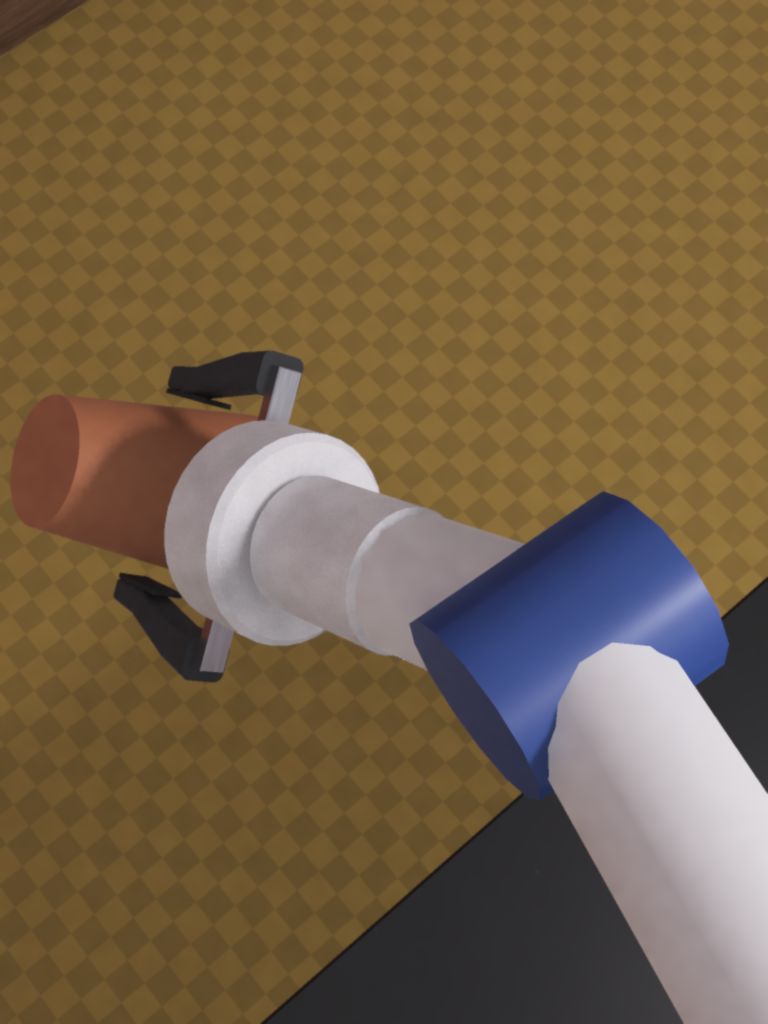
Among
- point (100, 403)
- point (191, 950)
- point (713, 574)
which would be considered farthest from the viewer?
point (713, 574)

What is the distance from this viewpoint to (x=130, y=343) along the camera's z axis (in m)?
1.92

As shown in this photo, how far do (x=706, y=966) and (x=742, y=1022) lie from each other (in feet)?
0.05

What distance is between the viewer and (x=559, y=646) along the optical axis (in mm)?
360

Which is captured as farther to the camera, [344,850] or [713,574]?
[713,574]

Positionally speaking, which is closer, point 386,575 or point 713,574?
point 386,575

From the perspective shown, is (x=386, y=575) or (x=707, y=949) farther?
(x=386, y=575)

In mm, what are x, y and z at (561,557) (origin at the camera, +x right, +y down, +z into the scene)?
(50, 13, 374)

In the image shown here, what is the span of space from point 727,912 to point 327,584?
0.17m

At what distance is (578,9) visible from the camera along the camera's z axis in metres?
2.13

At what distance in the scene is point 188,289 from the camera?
1.95 meters

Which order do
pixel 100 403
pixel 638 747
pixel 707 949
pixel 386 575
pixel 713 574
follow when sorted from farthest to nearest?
pixel 713 574, pixel 100 403, pixel 386 575, pixel 638 747, pixel 707 949

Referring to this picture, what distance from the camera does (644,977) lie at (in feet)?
2.40

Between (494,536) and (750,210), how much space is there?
5.651 ft

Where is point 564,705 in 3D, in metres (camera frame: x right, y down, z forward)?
(0.049, 0.052, 0.357)

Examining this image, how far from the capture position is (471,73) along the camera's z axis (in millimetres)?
2085

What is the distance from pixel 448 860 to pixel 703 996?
1.490ft

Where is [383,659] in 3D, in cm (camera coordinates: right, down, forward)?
(-0.1, 19.6, 175.1)

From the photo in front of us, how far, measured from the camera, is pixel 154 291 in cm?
194.9

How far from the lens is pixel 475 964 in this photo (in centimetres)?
73.5

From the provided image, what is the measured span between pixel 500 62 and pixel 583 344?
513 millimetres

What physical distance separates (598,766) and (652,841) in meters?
0.03

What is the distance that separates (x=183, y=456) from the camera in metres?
0.55
